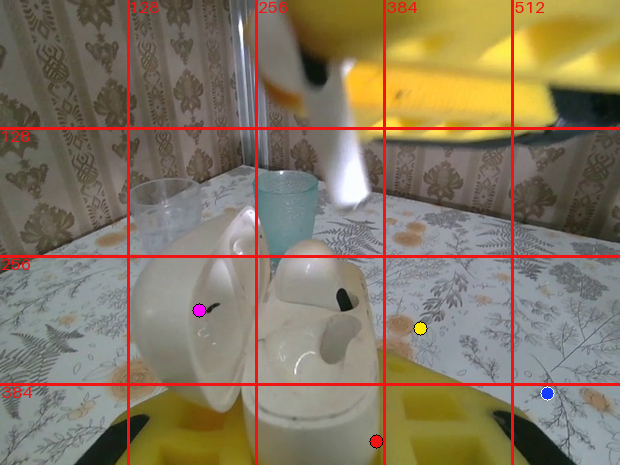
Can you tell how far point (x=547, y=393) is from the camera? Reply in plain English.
It's 304 mm away.
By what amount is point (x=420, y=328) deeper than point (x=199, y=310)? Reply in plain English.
My estimate is 316 mm.
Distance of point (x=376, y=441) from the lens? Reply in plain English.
I'd say 54 mm.
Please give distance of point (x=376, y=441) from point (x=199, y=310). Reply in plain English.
Roughly 32 mm.
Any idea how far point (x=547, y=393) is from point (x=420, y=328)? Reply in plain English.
It's about 114 mm.
